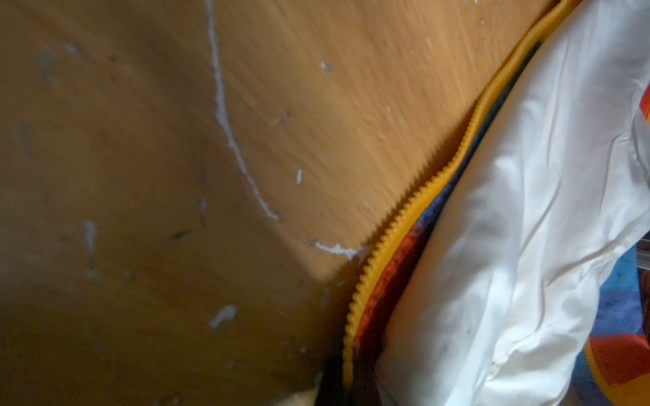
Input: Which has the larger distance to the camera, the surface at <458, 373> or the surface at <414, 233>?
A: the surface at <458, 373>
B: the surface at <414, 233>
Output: B
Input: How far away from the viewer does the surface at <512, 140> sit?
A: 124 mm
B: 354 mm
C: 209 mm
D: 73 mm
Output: A
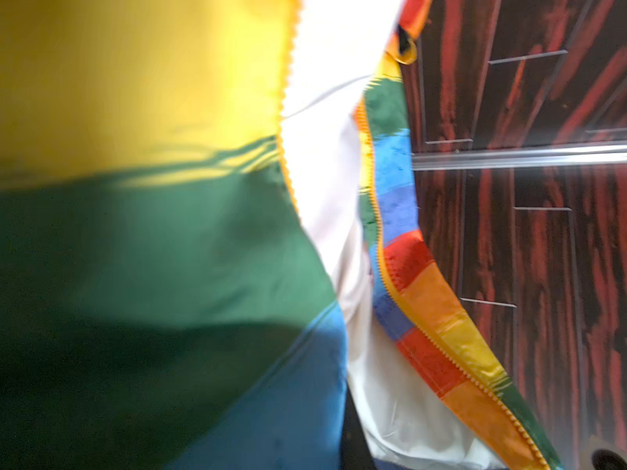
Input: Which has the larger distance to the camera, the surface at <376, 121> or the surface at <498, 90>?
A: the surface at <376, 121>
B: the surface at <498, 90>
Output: B
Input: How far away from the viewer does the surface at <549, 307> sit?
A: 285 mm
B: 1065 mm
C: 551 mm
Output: C
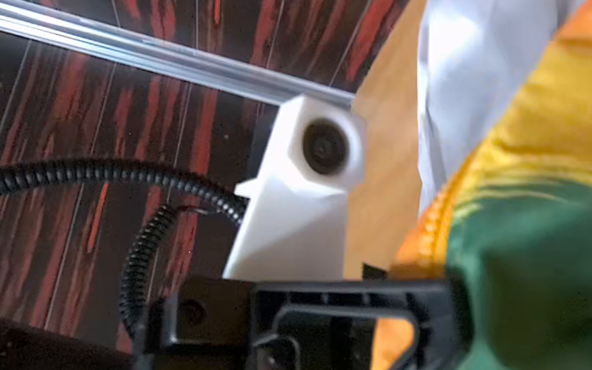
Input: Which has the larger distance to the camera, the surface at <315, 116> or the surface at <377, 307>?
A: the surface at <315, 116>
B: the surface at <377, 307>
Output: A
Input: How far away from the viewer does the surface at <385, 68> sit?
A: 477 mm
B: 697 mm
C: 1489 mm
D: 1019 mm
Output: B
